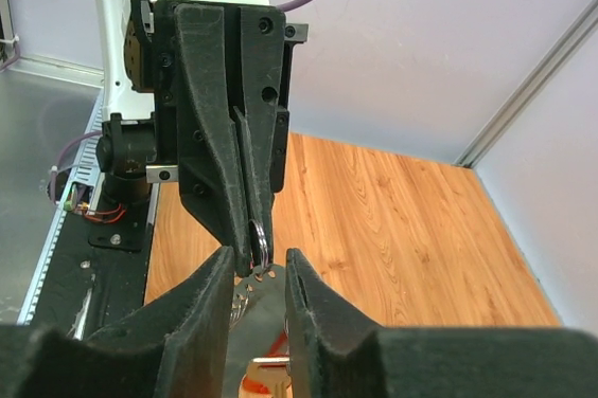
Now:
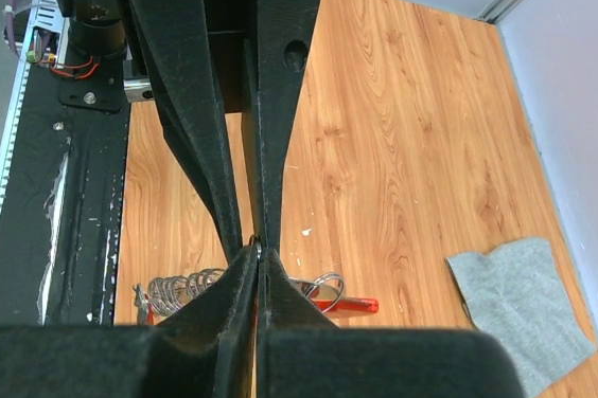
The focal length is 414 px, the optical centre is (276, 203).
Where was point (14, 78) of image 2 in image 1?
[50, 224]
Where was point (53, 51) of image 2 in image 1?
[86, 201]
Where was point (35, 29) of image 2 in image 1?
[73, 183]
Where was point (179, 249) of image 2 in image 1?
hidden
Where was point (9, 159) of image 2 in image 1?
[36, 295]
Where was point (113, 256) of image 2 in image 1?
hidden
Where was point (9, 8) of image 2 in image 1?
[54, 168]
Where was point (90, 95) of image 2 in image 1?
[116, 237]
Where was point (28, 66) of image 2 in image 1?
[64, 213]
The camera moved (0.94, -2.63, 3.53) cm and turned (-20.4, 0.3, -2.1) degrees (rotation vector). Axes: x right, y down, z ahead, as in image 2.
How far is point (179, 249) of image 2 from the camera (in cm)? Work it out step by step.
Match in image 1: hidden, so can't triangulate
Depth ~ 47.2 cm
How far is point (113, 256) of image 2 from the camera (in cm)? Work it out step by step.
Match in image 1: hidden, so can't triangulate
Depth ~ 44.6 cm
